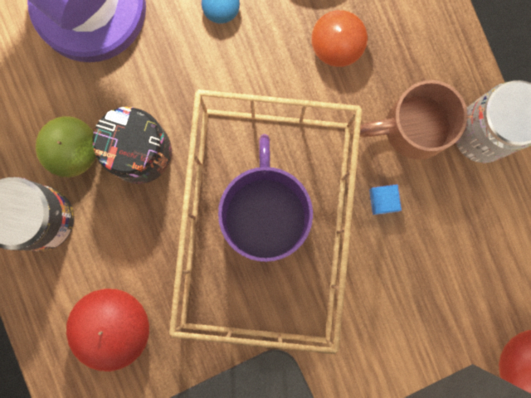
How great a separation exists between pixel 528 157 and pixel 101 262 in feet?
1.489

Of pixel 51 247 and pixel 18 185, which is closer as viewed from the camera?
pixel 18 185

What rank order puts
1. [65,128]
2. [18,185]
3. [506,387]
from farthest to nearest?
[65,128]
[18,185]
[506,387]

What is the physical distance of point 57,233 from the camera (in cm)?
91.4

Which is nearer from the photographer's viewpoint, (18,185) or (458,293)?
(18,185)

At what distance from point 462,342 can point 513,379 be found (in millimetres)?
73

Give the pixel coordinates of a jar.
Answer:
(132,145)

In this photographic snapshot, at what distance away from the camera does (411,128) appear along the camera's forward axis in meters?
0.978

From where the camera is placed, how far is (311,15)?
98.9 centimetres

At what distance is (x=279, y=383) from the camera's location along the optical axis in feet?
3.135

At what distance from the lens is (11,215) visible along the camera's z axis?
85.4cm

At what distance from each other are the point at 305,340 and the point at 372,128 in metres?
0.226

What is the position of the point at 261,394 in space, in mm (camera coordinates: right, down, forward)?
(-4, 197, 955)

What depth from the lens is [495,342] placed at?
96.8cm

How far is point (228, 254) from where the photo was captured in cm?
97.4

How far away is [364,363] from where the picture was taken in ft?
3.172

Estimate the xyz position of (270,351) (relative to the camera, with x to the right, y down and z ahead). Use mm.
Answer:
(5, 155, 958)

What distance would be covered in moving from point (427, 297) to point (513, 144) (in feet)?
0.671

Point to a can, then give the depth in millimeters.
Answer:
(32, 215), 854 millimeters
